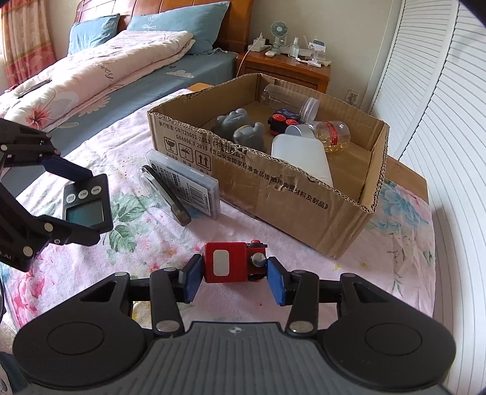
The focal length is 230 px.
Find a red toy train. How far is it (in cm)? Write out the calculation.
Location: (234, 262)
Endpoints: (234, 242), (236, 282)
Apparent span = √((236 - 234)² + (282 - 242)²) = 40 px
True span ≈ 2.6 cm
Distance = focal length · true span / apparent span = 230 · 2.6 / 40 = 14.9 cm
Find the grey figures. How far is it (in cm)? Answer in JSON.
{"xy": [240, 130], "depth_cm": 25.3}
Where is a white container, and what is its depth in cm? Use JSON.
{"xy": [301, 158], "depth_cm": 22.1}
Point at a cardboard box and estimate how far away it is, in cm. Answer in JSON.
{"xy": [304, 194], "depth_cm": 17.7}
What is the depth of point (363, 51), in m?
0.956
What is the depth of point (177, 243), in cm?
21.3
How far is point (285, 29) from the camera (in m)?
0.929
